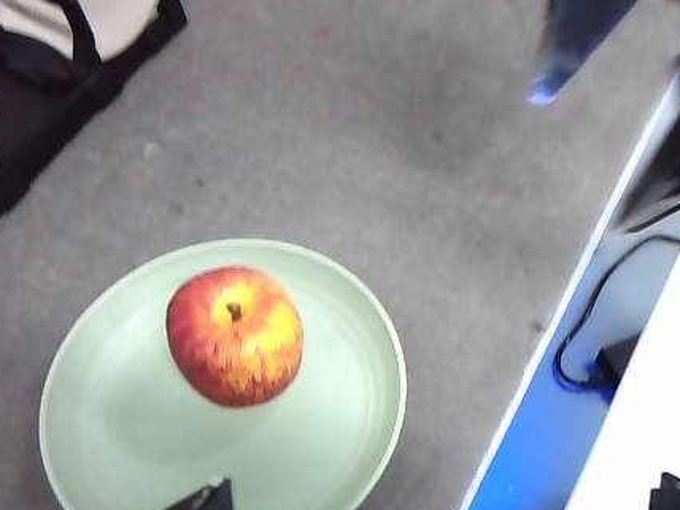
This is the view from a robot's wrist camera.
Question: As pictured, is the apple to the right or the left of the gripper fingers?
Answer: Left.

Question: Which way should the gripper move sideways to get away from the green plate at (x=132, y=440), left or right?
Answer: Right.

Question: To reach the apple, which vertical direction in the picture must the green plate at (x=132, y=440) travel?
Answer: Up.

